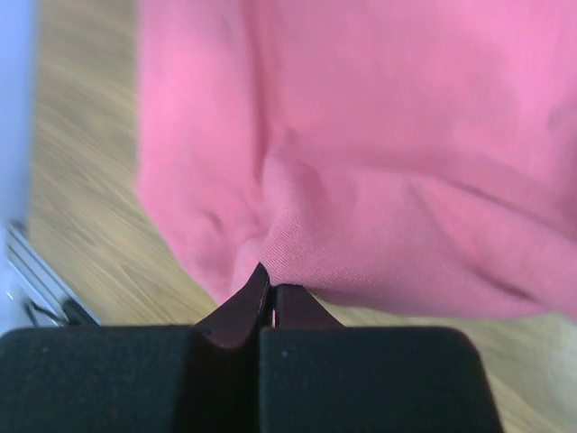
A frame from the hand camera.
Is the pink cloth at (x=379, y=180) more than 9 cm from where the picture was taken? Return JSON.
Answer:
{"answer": true}
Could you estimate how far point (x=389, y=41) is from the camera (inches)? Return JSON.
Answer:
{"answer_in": 8.1}
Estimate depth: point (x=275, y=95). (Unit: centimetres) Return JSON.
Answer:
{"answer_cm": 25.5}
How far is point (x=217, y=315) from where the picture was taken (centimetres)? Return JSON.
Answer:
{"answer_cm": 8.7}
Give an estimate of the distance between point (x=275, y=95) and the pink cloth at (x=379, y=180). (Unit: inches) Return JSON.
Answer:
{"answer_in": 4.2}
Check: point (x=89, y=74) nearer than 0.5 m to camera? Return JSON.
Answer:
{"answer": true}
